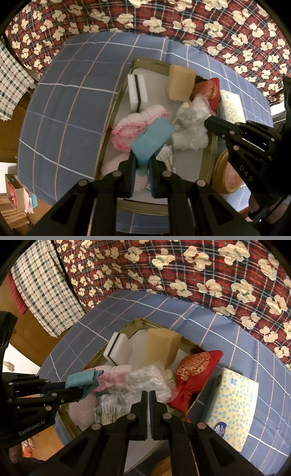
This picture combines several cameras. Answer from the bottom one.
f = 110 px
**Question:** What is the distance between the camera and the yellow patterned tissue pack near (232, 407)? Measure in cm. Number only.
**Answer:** 12.5

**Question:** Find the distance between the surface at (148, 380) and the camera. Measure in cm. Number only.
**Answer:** 13.4

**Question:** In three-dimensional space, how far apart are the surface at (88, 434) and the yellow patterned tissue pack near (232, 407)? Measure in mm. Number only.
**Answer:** 185

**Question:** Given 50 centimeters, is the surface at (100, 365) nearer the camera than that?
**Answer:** yes

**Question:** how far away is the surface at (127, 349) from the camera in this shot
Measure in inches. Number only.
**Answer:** 8.8

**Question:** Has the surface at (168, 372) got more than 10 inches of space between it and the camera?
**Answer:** no

